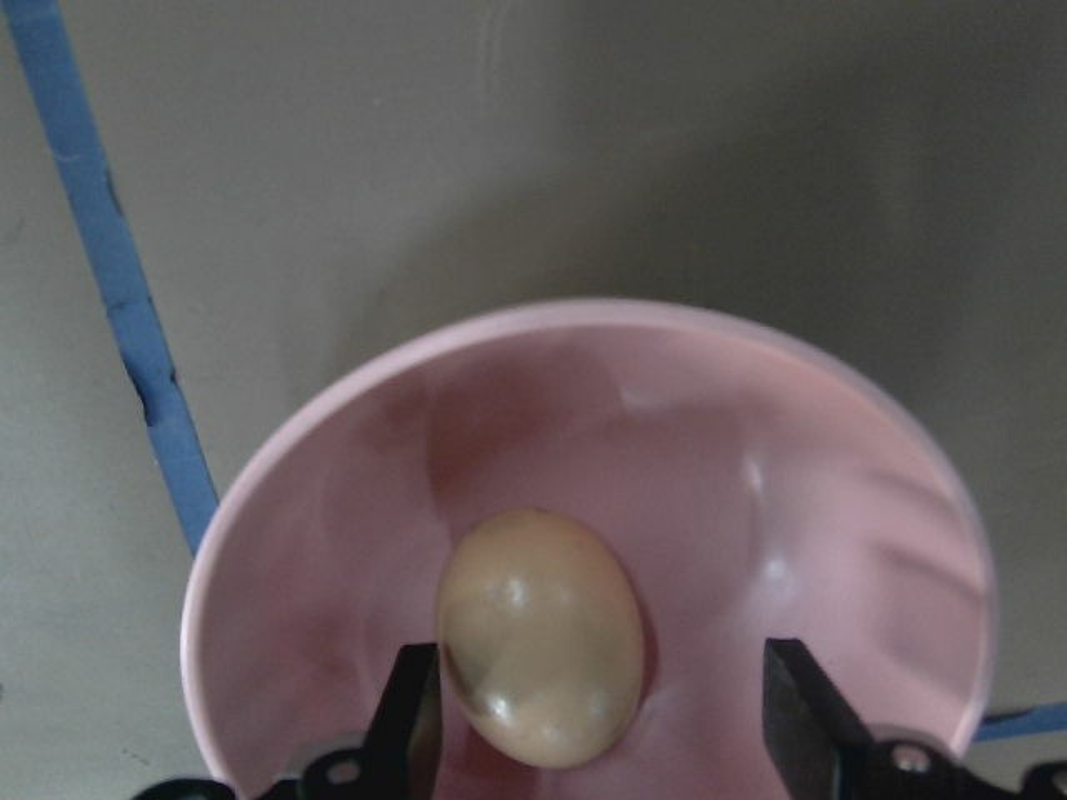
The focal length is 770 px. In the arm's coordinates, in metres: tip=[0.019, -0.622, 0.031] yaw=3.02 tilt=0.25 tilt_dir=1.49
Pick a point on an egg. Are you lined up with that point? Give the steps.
Egg: pixel (541, 635)
Spot straight below the gripper: (597, 679)
Offset right in the image ≈ -0.012 m
Offset up in the image ≈ 0.017 m
Image right, in the arm's axes = (cos(yaw), sin(yaw)) = (cos(3.02), sin(3.02)) = (-0.993, 0.121)
Image up, in the arm's axes = (-sin(yaw), cos(yaw)) = (-0.121, -0.993)
Move = offset right × image right + offset up × image up = -0.012 × (-0.993, 0.121) + 0.017 × (-0.121, -0.993) = (0.010, -0.018) m
Goal = tip + move = (0.019, -0.622) + (0.010, -0.018) = (0.029, -0.640) m
Length of the move = √(0.010² + (-0.018)²) = 0.021 m
Lined up (within 0.02 m)? 0.021 ≥ 0.02, so no
